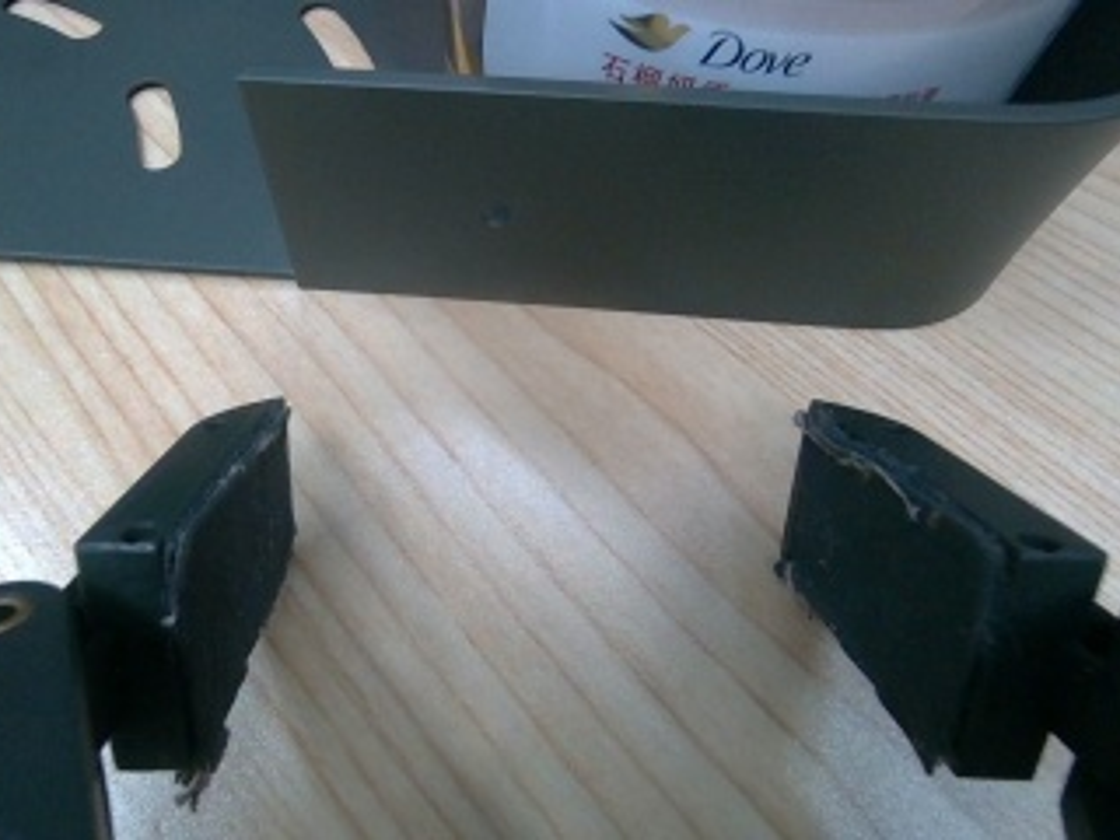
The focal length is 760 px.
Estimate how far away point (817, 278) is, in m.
0.115
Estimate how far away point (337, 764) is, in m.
0.092
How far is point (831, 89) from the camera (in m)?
0.091
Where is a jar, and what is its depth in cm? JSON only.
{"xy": [775, 43], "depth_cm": 8.7}
